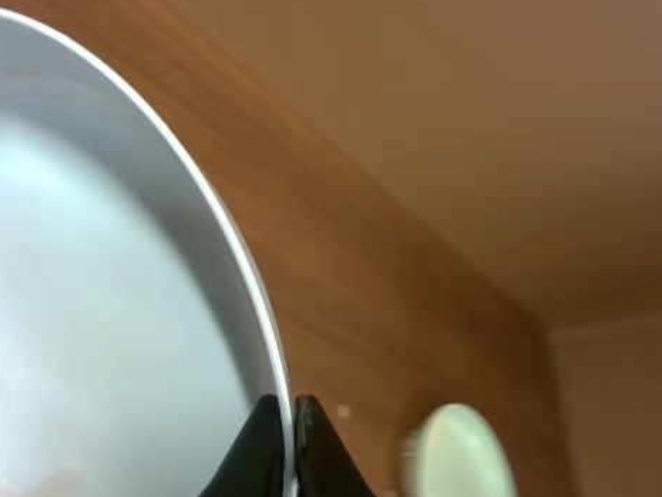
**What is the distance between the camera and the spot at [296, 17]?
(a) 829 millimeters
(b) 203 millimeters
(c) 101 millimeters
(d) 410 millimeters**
(d)

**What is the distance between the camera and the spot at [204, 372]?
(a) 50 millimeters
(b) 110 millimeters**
(b)

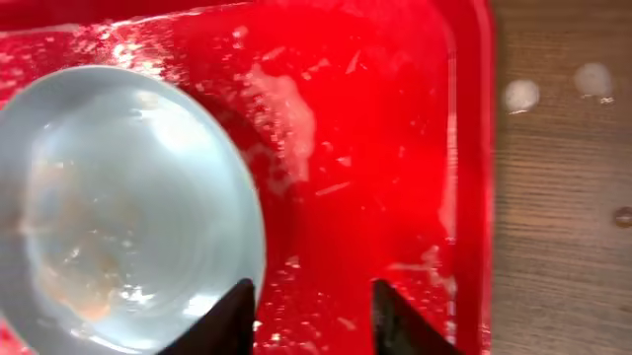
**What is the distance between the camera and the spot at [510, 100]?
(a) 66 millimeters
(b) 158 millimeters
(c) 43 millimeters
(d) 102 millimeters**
(b)

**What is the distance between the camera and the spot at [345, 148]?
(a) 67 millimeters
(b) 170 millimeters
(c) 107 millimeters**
(b)

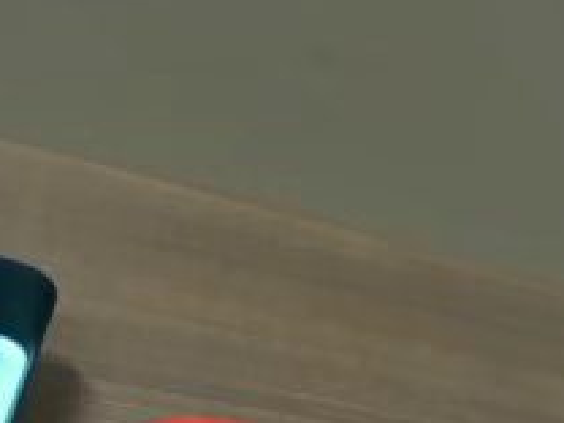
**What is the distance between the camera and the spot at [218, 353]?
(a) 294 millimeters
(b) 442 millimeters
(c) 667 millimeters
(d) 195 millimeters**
(b)

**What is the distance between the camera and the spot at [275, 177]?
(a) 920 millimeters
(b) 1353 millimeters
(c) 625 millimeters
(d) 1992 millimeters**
(c)

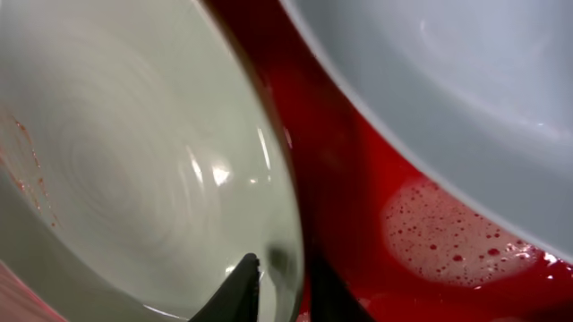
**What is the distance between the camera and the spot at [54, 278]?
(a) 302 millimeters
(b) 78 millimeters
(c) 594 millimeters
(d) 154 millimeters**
(d)

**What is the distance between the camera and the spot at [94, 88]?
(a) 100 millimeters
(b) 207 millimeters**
(a)

